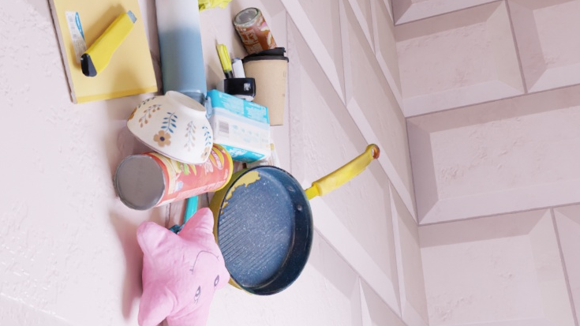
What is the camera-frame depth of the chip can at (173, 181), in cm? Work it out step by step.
Edge pixels: (113, 185), (233, 167)
Actual span across the line of sight ~ 16.0 cm
Apparent span = sqrt((233 - 113)**2 + (185 - 167)**2) = 121 px
Focal length ~ 720 px
Depth = focal length * actual span / apparent span = 720 * 16.0 / 121 = 95.2 cm
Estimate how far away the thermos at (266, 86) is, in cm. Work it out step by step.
Edge pixels: (262, 50), (282, 125)
Actual span across the line of sight ~ 14.3 cm
Apparent span = sqrt((282 - 262)**2 + (125 - 50)**2) = 78 px
Depth = focal length * actual span / apparent span = 720 * 14.3 / 78 = 132.0 cm
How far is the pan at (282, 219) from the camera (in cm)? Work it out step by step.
Edge pixels: (371, 143), (270, 295)
Actual span across the line of sight ~ 28.9 cm
Apparent span = sqrt((371 - 270)**2 + (295 - 143)**2) = 182 px
Depth = focal length * actual span / apparent span = 720 * 28.9 / 182 = 114.3 cm
